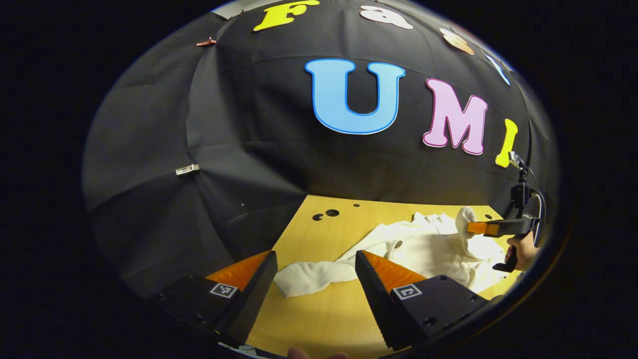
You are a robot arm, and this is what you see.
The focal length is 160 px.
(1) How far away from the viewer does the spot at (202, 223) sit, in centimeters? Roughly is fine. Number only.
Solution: 52
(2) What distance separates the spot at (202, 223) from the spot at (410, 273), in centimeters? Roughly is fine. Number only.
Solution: 71
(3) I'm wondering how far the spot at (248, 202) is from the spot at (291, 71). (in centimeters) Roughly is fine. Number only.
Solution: 63
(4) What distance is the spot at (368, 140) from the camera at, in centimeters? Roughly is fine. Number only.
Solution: 53
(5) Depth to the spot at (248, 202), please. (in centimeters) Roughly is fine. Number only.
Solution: 65
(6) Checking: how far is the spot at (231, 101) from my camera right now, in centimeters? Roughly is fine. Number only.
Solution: 51
